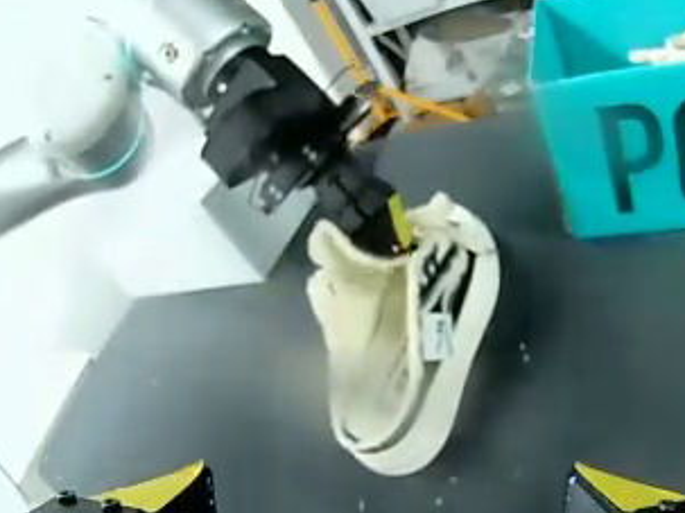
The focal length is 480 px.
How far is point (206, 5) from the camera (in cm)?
28.3
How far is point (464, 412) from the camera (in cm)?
35.0
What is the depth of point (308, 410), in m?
0.42
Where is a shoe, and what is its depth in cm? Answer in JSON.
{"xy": [403, 319], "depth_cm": 35.8}
